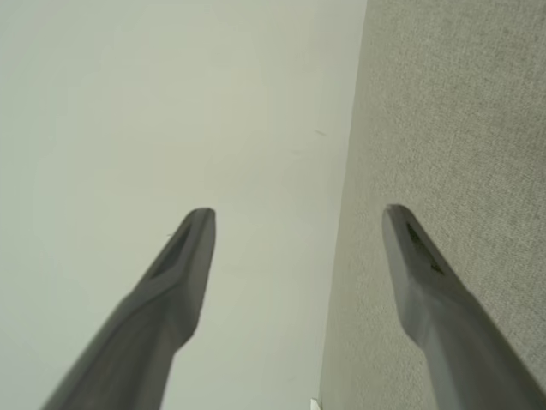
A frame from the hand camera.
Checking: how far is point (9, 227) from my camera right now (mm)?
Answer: 741mm or so.
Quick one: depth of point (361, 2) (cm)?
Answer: Looks like 57.4cm.
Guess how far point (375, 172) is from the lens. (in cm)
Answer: It's about 34.3cm away.
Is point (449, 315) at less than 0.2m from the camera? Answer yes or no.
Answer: Yes.
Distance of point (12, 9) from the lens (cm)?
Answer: It's 57.6cm away.
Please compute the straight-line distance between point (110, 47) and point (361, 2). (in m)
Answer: Approximately 0.353m.
